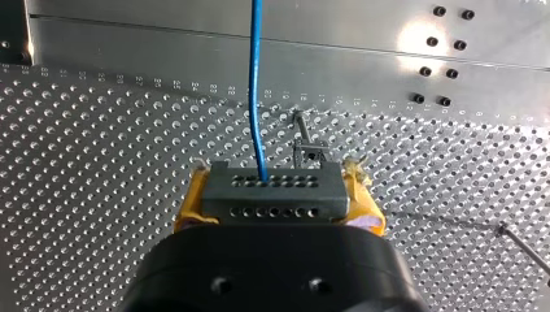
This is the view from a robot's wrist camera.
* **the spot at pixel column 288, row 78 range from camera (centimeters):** 45
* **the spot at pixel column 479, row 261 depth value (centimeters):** 55
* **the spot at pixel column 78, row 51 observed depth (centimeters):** 43
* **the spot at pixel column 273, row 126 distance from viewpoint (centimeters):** 47
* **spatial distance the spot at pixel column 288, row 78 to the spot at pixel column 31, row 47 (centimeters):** 29
